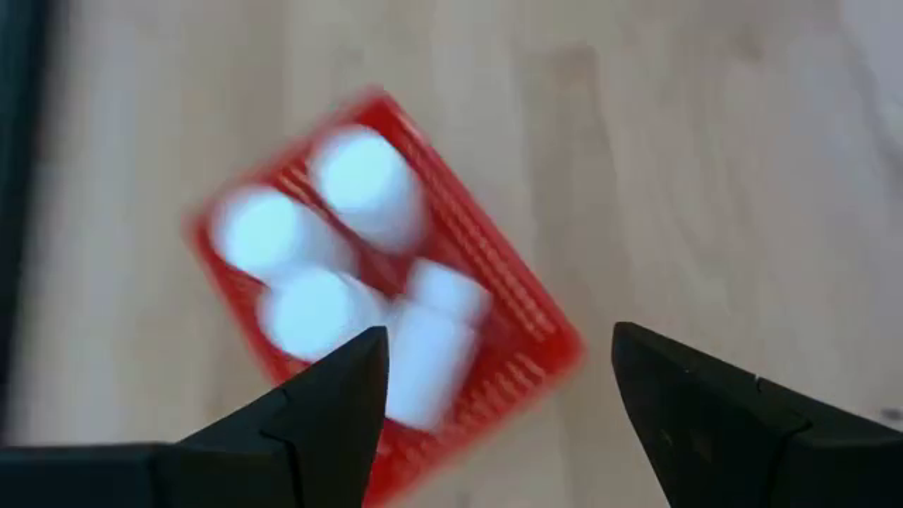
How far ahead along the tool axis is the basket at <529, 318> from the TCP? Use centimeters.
8.7

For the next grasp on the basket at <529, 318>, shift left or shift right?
right

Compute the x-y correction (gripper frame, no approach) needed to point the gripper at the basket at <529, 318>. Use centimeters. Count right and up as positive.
(2.3, -3.9)

